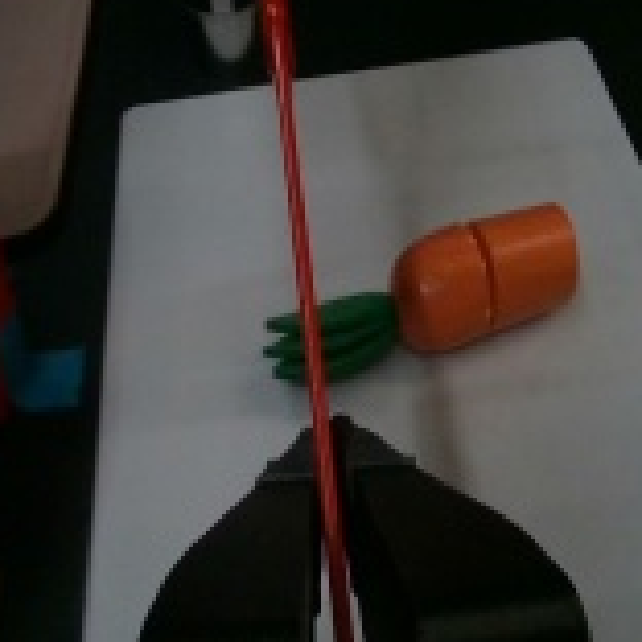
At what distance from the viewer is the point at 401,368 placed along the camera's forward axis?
258 millimetres

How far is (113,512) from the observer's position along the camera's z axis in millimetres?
237

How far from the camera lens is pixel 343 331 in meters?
0.245

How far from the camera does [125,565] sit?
0.227 metres

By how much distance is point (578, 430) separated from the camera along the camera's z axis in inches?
9.49

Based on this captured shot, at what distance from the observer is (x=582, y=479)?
0.763ft

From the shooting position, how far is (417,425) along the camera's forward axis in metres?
0.246

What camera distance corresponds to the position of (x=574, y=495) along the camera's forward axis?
0.754ft

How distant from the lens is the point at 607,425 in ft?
0.792
